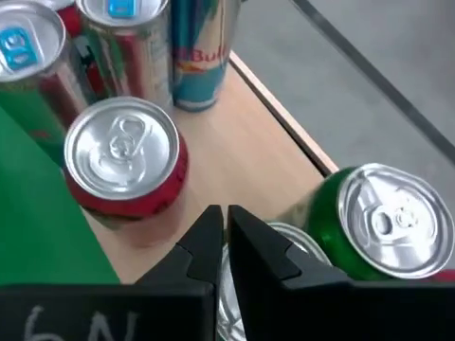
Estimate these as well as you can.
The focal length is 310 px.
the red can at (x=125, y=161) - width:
2.2 inches
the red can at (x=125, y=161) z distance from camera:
5.6 inches
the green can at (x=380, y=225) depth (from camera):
5.6 inches
